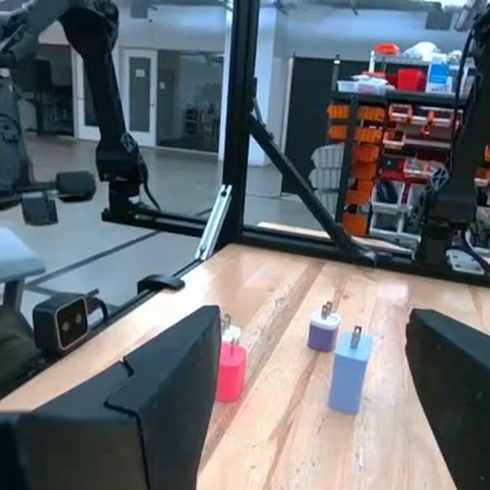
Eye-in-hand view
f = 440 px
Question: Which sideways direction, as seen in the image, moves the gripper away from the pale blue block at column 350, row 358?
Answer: left

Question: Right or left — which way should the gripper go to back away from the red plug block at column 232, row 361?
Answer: right

